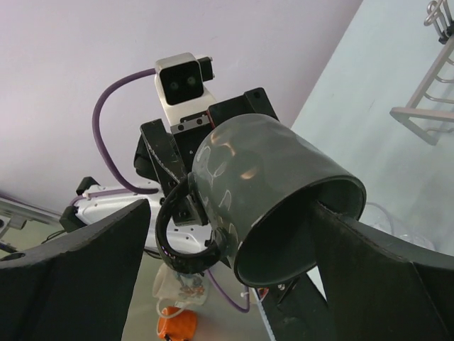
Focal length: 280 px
How far is it from the fingertips to the dish rack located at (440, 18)?
36.1 centimetres
